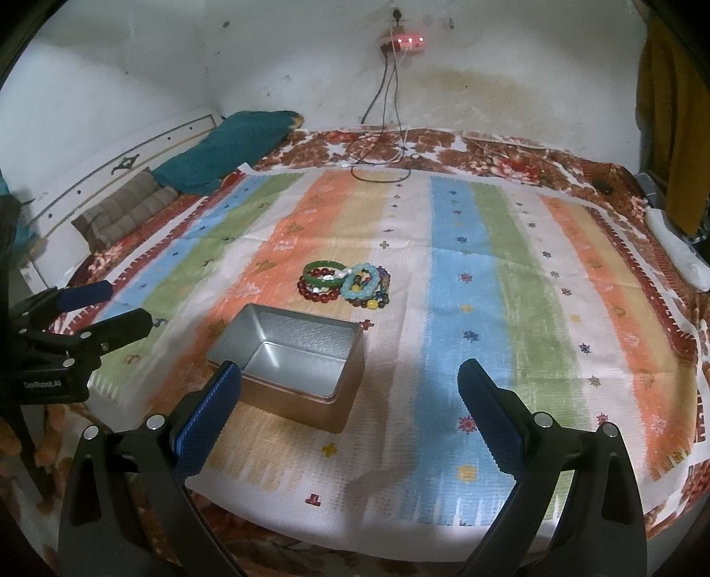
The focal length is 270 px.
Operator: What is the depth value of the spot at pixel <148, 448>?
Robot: 5 cm.
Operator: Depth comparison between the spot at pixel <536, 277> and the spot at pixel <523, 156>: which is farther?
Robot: The spot at pixel <523, 156>.
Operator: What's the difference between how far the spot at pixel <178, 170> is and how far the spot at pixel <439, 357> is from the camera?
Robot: 48 cm.
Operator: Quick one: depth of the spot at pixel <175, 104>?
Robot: 83 cm.
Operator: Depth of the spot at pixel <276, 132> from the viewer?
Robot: 99 cm.
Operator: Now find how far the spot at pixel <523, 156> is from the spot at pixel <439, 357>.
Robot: 92 cm.
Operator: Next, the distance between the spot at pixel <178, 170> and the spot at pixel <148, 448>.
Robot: 106 cm.
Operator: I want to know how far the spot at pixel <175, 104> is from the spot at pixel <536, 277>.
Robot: 148 cm.
